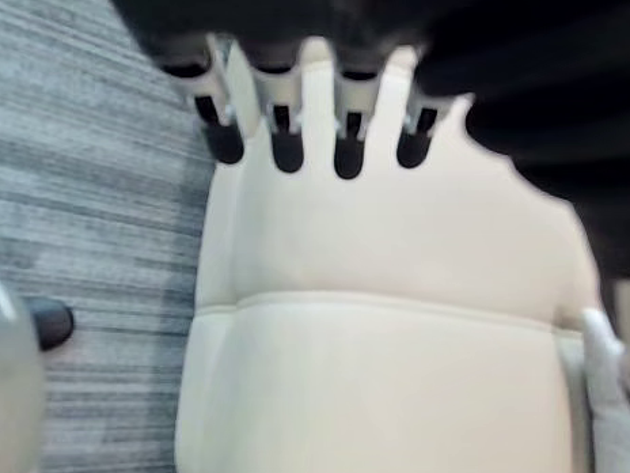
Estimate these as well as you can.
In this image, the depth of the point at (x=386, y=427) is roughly twenty-seven centimetres.
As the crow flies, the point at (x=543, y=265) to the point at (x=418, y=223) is fifteen centimetres.
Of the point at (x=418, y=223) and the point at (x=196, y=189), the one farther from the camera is the point at (x=196, y=189).
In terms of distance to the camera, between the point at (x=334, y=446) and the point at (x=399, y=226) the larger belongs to the point at (x=399, y=226).
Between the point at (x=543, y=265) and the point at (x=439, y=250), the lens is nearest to the point at (x=439, y=250).
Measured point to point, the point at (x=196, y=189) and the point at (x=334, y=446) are forty-six centimetres apart.
